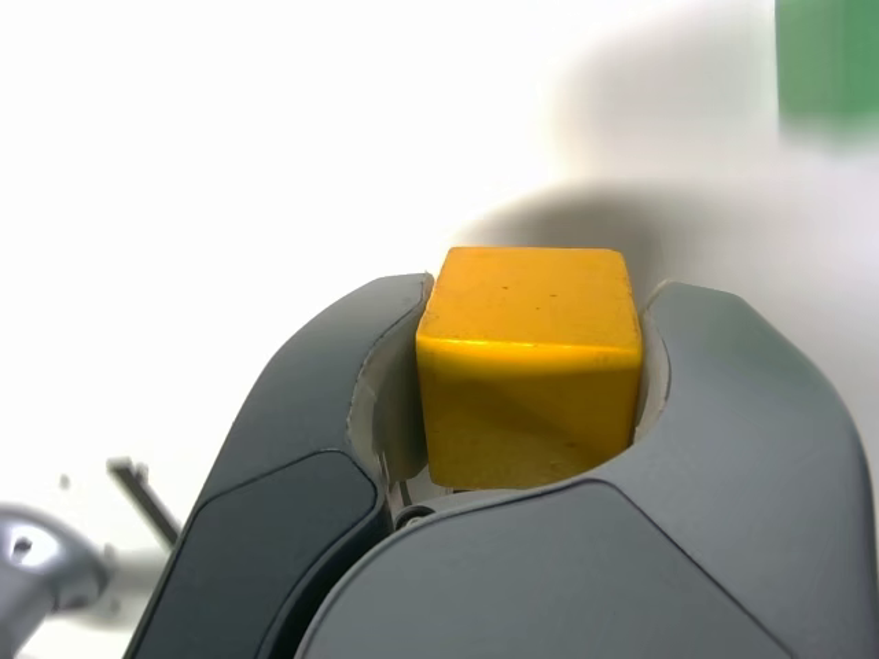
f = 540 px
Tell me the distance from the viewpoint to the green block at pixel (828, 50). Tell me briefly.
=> 165 millimetres.
